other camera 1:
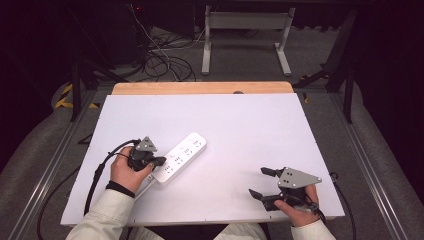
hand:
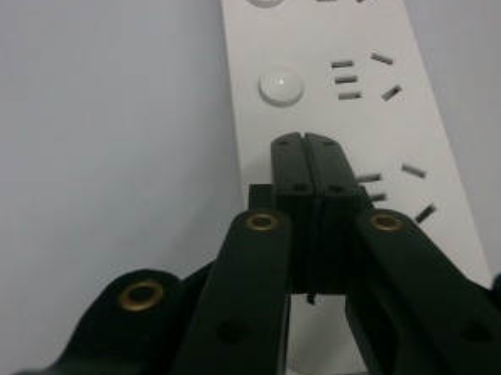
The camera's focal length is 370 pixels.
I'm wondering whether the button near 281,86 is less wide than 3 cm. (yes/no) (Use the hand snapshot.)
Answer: Yes.
